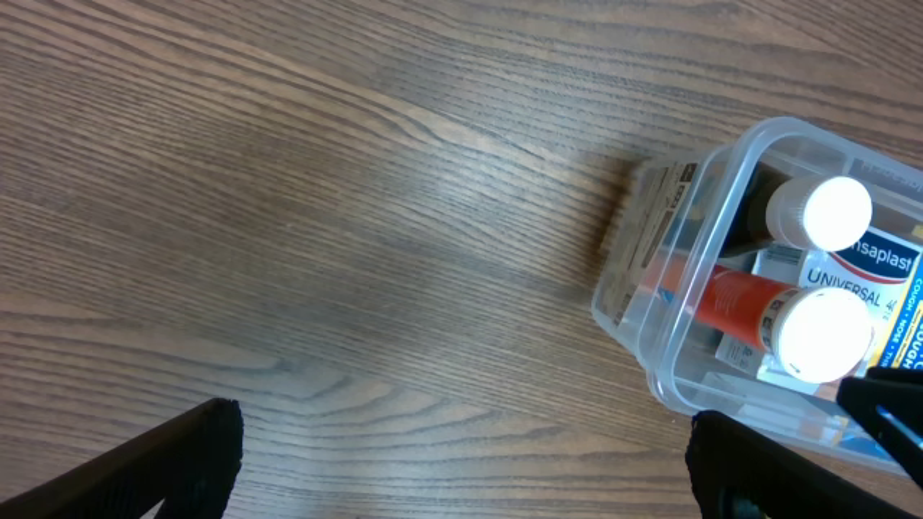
Input: image from the wrist: is it up or down to get on the white cap near (818,209)
Output: Go up.
Input: What's the approach-axis offset to the container near (671,228) from the fingertips?
Output: 135 millimeters more.
Input: Exercise: find the lateral displacement from the fingertips to the white cap near (818,209).
Output: 137 millimeters right, approximately.
Input: How far should I advance the hand so its fingertips are level with the white cap near (818,209)?
Output: About 98 millimeters.
Input: Is the container near (671,228) leftward or rightward of the gripper?
Output: From what I can see, right.
